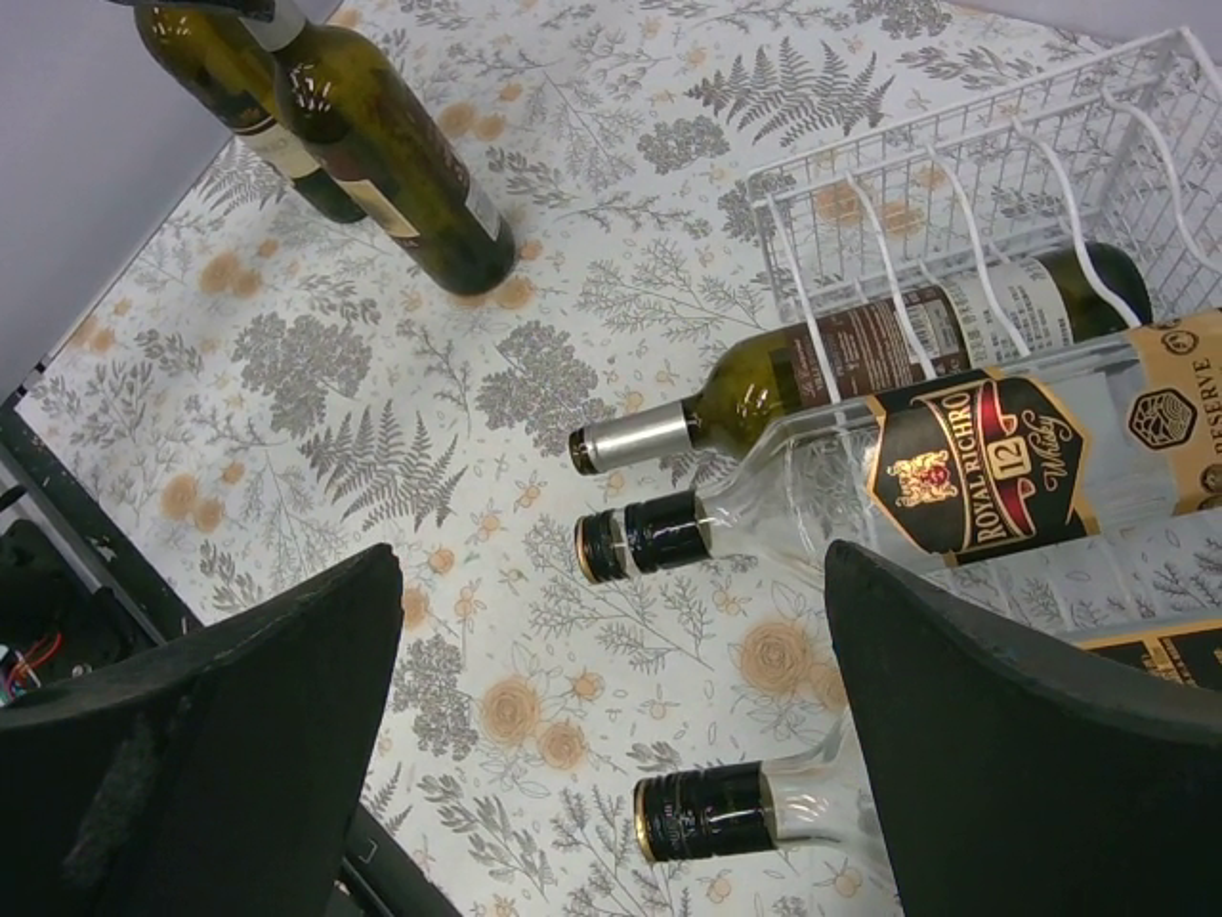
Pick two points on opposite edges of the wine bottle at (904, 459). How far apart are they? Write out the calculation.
True size ≈ 6.1 cm
Endpoints: (888, 392), (932, 568)
Size in pixels = √((932 - 888)² + (568 - 392)²) = 181 px
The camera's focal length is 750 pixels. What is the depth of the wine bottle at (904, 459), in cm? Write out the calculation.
Distance from the camera = focal length × true size / size in pixels = 750 × 6.1 / 181 = 25.3 cm
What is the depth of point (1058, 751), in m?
0.070
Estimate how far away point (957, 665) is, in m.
0.092
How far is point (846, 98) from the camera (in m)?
0.548
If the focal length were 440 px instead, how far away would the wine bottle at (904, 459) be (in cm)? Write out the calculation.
Distance from the camera = focal length × true size / size in pixels = 440 × 6.1 / 181 = 14.8 cm
